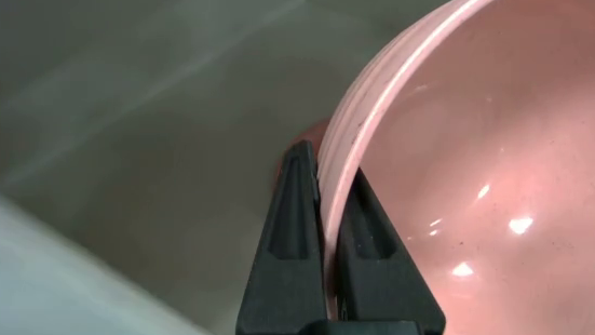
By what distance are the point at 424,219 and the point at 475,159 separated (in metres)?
0.035

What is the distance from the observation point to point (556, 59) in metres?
0.133

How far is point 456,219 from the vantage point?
165mm

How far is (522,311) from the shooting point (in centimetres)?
15.6

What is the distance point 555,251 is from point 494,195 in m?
0.036

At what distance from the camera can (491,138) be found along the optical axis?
156mm

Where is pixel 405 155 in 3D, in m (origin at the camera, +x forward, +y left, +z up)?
(0.147, -0.044, 0.005)

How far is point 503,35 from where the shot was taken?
12.4 centimetres

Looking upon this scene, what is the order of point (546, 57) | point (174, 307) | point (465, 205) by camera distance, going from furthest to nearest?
point (174, 307)
point (465, 205)
point (546, 57)

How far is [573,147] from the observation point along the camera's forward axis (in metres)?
0.154

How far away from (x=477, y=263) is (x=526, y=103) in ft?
0.240

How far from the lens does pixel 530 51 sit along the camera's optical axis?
131 mm

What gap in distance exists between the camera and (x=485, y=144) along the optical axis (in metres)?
0.157

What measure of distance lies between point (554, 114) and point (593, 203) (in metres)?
0.045

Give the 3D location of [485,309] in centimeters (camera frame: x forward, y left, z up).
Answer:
(15.7, -8.3, -6.3)

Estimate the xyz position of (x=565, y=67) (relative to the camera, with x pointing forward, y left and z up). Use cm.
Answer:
(13.5, -10.0, 3.7)

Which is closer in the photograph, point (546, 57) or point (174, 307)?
point (546, 57)

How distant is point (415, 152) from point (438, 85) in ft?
0.092

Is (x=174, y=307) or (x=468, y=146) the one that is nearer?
(x=468, y=146)

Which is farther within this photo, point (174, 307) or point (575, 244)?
point (174, 307)

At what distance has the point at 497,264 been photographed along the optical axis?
0.537 feet

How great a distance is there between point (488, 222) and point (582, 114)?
58mm

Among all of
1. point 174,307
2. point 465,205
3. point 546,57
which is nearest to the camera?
point 546,57
